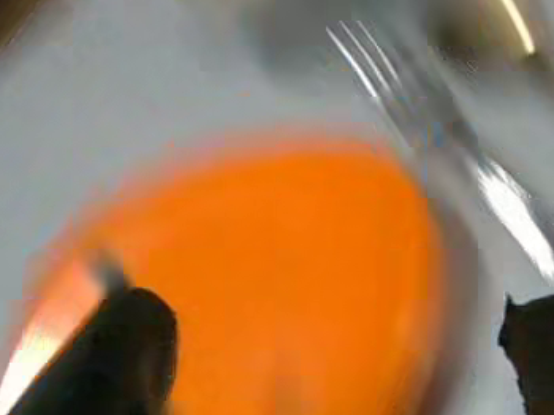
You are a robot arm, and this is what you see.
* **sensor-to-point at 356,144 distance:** 24.6 cm.
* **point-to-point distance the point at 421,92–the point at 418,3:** 4.6 cm.
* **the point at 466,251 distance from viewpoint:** 20.2 cm.
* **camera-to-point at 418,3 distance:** 26.7 cm.
